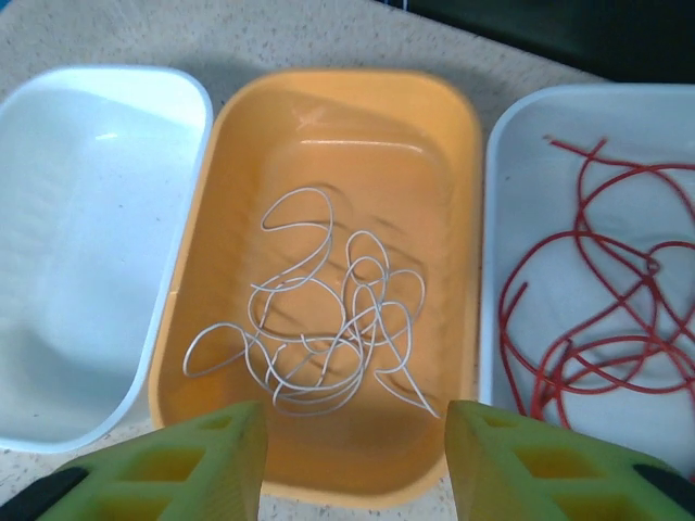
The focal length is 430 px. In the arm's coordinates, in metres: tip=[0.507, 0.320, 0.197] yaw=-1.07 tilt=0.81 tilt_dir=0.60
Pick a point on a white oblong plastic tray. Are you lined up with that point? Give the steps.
White oblong plastic tray: pixel (102, 143)
Where the gripper would land, going straight down: (383, 420)
Error right in the image ≈ -0.222 m
Error up in the image ≈ 0.213 m
Image right, in the arm's axes = (cos(yaw), sin(yaw)) = (cos(-1.07), sin(-1.07)) = (0.480, -0.877)
Image up, in the arm's axes = (-sin(yaw), cos(yaw)) = (0.877, 0.480)
Move = error right * image right + error up * image up = -0.222 * (0.480, -0.877) + 0.213 * (0.877, 0.480) = (0.080, 0.297) m
Goal = tip + move = (0.507, 0.320) + (0.080, 0.297) = (0.587, 0.617) m
Distance to move = sqrt(0.080^2 + 0.297^2) = 0.308 m
Lined up (within 0.02 m)? 0.308 >= 0.02, so no
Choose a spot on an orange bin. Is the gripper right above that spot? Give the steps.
Orange bin: pixel (384, 140)
Where the gripper would land, going straight down: (383, 420)
Error right in the image ≈ 0.007 m
Error up in the image ≈ 0.192 m
Image right, in the arm's axes = (cos(yaw), sin(yaw)) = (cos(-1.07), sin(-1.07)) = (0.480, -0.877)
Image up, in the arm's axes = (-sin(yaw), cos(yaw)) = (0.877, 0.480)
Move = error right * image right + error up * image up = 0.007 * (0.480, -0.877) + 0.192 * (0.877, 0.480) = (0.172, 0.086) m
Goal = tip + move = (0.507, 0.320) + (0.172, 0.086) = (0.679, 0.406) m
Distance to move = sqrt(0.172^2 + 0.086^2) = 0.192 m
Lined up (within 0.02 m)? 0.192 >= 0.02, so no
